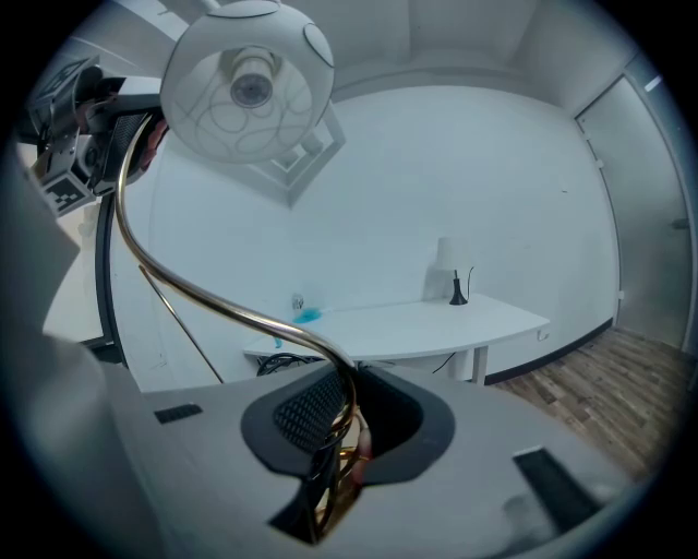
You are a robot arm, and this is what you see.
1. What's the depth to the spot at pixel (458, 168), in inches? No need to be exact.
roughly 34 in
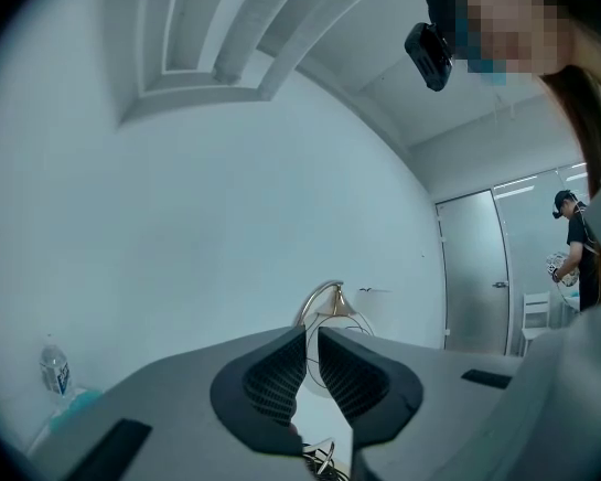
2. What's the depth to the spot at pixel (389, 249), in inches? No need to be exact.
roughly 41 in
